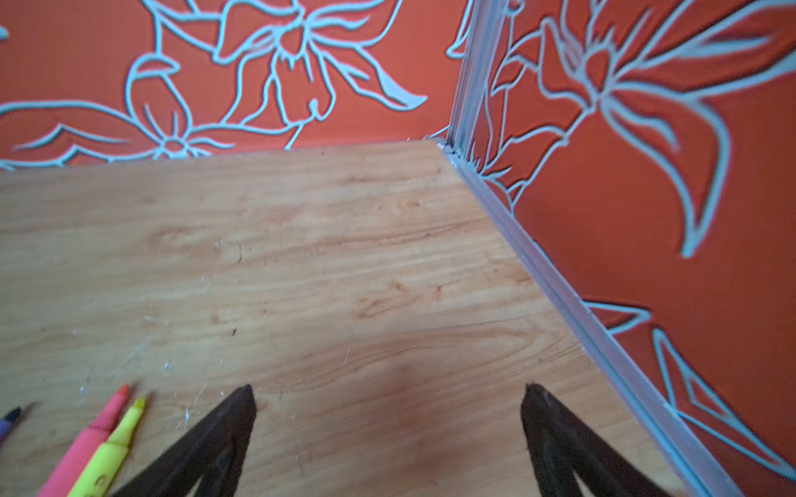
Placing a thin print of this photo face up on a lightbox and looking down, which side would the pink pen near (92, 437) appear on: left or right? Left.
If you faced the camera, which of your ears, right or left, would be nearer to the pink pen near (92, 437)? Right.
